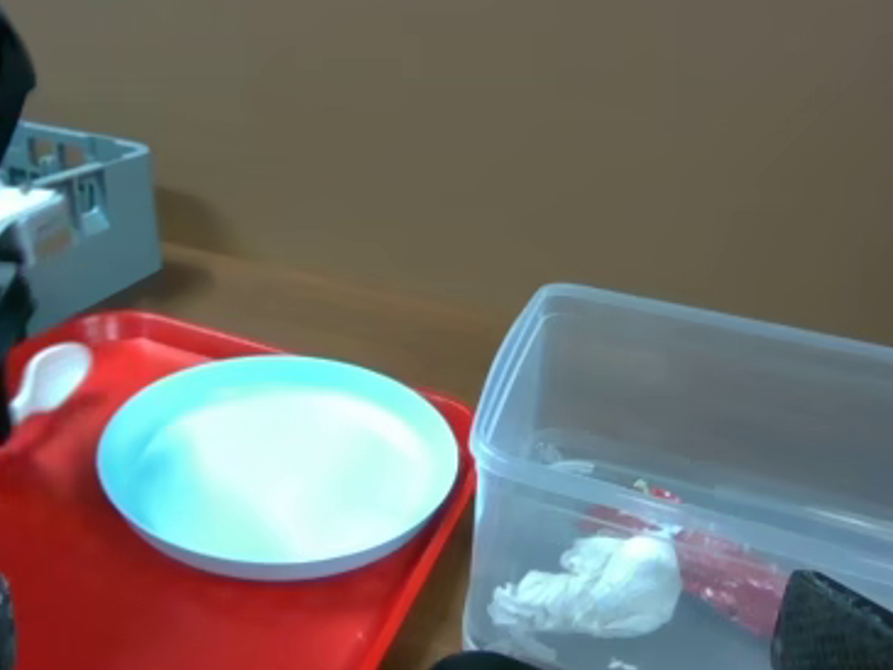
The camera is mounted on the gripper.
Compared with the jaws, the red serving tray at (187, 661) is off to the left.
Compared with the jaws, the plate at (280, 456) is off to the left.
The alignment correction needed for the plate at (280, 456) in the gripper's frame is 6 centimetres left and 18 centimetres down.
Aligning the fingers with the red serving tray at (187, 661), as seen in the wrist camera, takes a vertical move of 18 centimetres down.
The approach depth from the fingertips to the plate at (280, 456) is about 29 centimetres.
